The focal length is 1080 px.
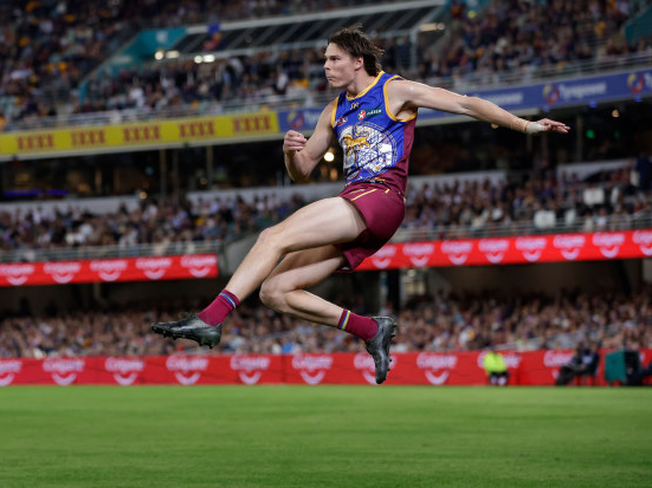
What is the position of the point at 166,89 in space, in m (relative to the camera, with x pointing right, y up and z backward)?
(-6.25, 6.07, -42.40)

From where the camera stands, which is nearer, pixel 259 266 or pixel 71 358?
pixel 259 266

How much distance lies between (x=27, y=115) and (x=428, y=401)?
26.7 meters

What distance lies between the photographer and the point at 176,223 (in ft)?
128

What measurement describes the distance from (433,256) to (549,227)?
145 inches

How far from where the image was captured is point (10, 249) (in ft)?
132

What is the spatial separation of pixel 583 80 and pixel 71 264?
18.4m

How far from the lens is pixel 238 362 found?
32307 mm

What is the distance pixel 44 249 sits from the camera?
3938 cm

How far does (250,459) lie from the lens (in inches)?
473

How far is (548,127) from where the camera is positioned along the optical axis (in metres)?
7.01

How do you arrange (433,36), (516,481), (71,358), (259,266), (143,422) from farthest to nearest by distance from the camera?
(433,36), (71,358), (143,422), (516,481), (259,266)

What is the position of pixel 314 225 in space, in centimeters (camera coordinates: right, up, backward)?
(-8, 12, -697)

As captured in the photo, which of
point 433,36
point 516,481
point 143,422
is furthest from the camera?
point 433,36

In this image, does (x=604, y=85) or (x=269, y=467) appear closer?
(x=269, y=467)

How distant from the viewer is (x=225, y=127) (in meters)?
39.4

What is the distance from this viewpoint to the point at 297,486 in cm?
967

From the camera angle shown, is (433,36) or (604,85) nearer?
(604,85)

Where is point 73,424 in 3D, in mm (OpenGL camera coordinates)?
(-4048, -2908, -17413)

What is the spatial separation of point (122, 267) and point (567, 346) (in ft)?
52.8

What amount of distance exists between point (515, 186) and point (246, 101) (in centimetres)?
1107

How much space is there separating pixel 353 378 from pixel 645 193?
10.0m

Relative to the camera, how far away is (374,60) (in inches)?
294
